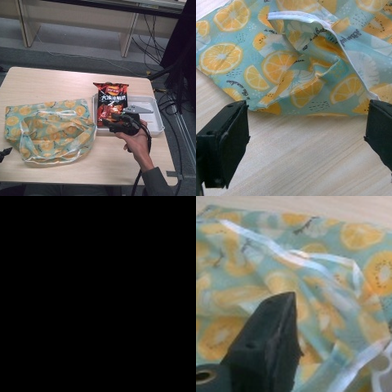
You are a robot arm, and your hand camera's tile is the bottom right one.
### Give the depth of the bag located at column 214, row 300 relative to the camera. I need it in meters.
That's 0.265m.

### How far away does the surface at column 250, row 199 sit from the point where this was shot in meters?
The camera is 0.497m from the surface at column 250, row 199.

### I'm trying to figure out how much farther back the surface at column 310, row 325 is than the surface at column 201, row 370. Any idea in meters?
My estimate is 0.144m.

